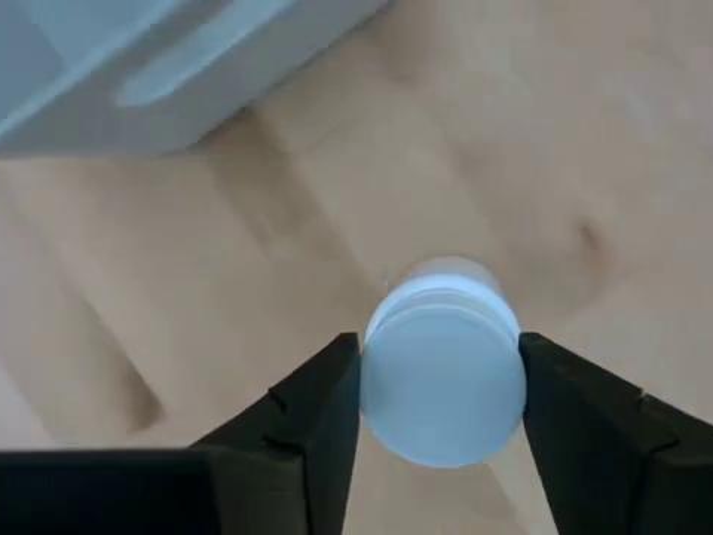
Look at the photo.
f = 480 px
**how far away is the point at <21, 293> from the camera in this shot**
19.5 cm

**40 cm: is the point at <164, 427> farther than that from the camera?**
no

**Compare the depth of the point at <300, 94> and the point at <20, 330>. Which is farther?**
the point at <20, 330>

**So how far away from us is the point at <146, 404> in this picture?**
19.4 cm

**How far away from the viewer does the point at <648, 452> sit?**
5.5 cm

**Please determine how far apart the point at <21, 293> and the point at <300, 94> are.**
13.5 cm

